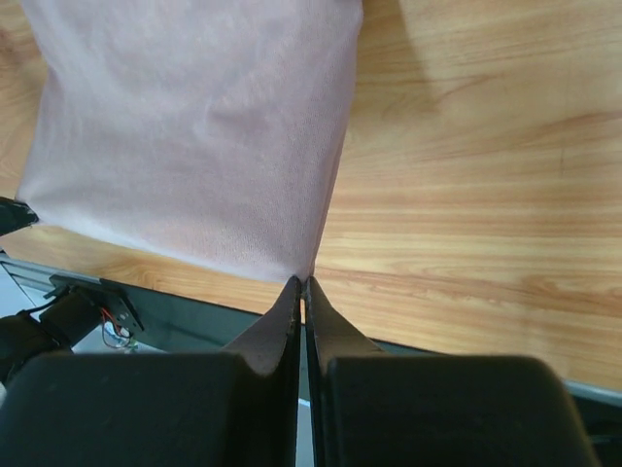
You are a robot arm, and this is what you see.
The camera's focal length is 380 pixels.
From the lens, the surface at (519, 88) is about 0.156 m away.
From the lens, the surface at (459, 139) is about 0.180 m away.
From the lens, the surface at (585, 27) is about 0.136 m away.
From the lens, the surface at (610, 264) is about 0.177 m away.
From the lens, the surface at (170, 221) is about 0.220 m away.
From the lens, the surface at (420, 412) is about 0.030 m away.
